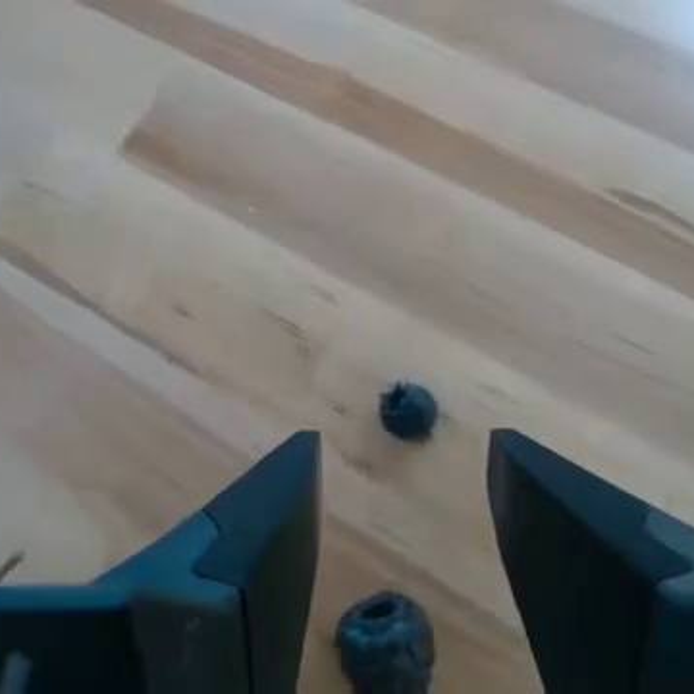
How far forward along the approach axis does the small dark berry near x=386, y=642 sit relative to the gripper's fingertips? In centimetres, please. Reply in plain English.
The forward offset of the small dark berry near x=386, y=642 from the gripper's fingertips along the approach axis is 1.1 cm.
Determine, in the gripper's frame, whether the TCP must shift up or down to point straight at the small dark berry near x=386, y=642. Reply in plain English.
For pointing at the small dark berry near x=386, y=642, the required vertical shift in the gripper's frame is down.
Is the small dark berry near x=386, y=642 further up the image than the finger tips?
No.
